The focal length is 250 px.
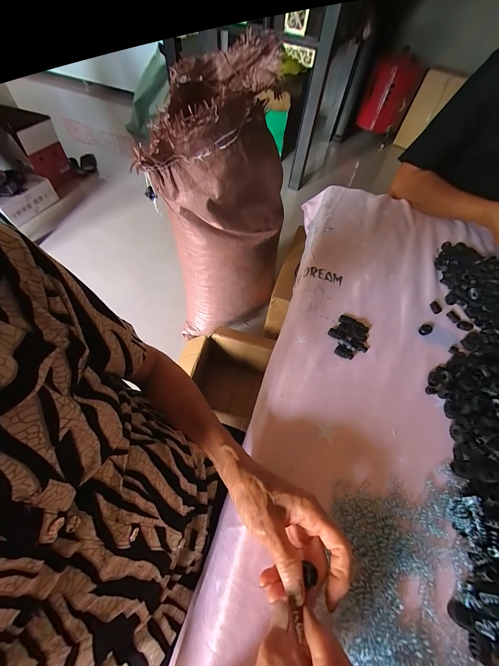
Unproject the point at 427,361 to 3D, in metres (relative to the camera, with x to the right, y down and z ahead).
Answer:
(0.287, 0.046, 0.400)

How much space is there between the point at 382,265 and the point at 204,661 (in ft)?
2.090

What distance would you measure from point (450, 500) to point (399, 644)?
14.7 cm

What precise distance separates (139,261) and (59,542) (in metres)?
1.169

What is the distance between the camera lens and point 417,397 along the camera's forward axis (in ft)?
1.205

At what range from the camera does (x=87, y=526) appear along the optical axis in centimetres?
23.8

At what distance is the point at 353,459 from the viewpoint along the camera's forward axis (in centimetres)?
31.5

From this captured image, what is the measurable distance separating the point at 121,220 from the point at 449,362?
4.811 feet

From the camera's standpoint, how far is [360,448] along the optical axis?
0.322 m

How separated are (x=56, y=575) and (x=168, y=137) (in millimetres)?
527

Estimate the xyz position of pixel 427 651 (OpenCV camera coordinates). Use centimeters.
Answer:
(16.4, 29.5, 22.9)

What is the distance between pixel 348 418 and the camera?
33.9 cm

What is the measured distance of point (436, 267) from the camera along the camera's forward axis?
541 millimetres

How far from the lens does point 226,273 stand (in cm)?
73.1

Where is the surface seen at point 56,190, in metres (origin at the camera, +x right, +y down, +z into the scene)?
(-0.939, -0.694, 1.208)

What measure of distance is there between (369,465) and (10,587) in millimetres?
359

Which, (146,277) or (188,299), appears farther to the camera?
(146,277)

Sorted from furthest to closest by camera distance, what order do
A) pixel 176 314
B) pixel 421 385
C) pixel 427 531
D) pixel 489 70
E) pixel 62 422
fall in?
pixel 176 314 > pixel 489 70 > pixel 421 385 > pixel 427 531 > pixel 62 422

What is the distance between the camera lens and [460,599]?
0.250 meters

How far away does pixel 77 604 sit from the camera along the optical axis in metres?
0.233

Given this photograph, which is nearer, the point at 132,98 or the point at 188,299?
the point at 188,299

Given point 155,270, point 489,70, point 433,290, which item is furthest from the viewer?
point 155,270

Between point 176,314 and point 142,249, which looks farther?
point 142,249
